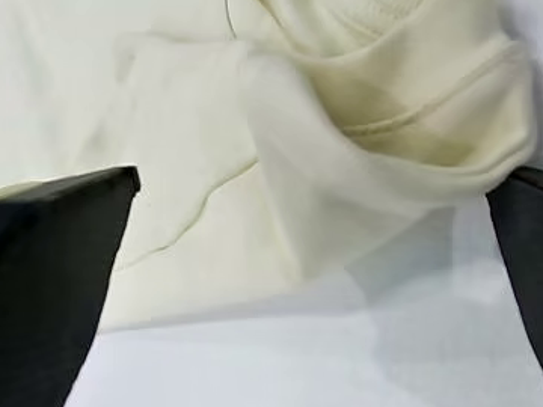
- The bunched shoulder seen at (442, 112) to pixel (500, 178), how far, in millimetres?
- Around 17 mm, point to point.
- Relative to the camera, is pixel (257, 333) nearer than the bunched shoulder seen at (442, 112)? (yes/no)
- no
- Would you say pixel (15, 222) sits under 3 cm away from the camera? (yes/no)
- no
